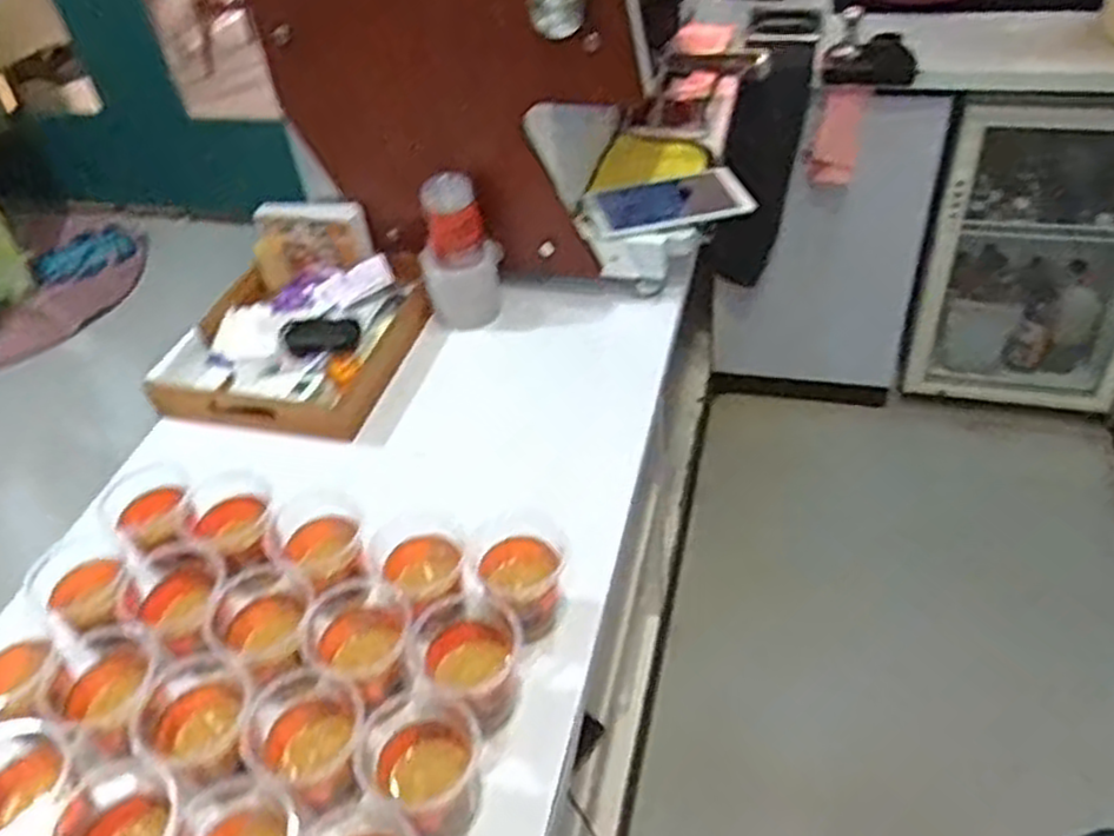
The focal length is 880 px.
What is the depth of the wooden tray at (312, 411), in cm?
114.5
